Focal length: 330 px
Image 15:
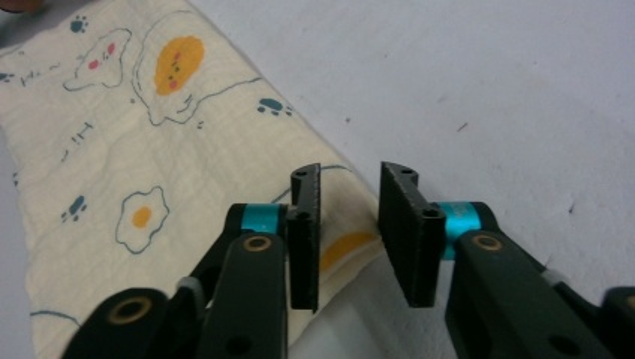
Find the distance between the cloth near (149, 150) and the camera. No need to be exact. 7 inches
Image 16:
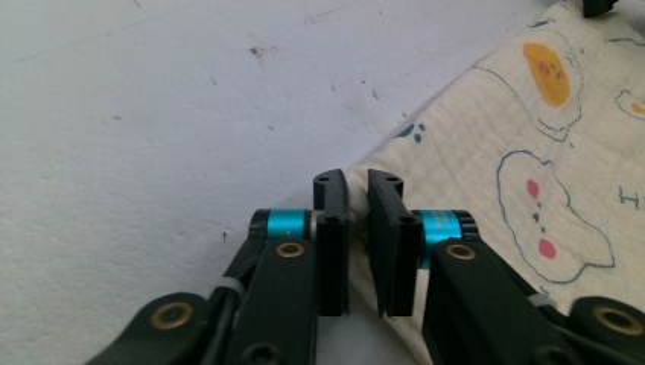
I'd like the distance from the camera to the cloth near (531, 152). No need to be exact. 6 inches
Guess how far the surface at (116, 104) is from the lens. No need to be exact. 5 inches
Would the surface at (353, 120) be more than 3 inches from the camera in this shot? yes
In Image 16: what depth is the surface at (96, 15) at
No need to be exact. 6 inches
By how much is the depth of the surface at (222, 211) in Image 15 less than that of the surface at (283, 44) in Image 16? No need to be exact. 1 inch
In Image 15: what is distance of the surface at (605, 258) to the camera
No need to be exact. 3 inches
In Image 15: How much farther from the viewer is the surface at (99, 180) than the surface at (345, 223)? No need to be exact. 3 inches
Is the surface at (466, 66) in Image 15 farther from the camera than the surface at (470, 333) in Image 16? yes
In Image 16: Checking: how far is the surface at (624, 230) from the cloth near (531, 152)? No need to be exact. 2 inches
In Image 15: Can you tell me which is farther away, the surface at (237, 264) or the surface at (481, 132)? the surface at (481, 132)
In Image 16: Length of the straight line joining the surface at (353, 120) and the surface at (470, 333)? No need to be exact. 4 inches
